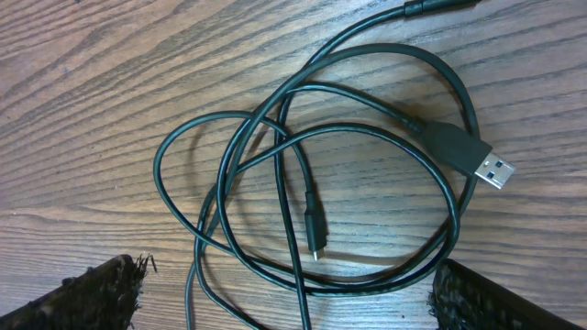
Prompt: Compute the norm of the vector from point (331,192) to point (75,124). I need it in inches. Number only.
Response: 7.6

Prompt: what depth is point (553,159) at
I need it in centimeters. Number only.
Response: 13.5

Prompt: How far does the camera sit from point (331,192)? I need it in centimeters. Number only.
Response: 17.3

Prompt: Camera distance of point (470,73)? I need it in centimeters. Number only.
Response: 13.5

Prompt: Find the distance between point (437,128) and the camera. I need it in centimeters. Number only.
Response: 13.8

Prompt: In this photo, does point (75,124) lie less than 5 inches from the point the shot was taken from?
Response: No

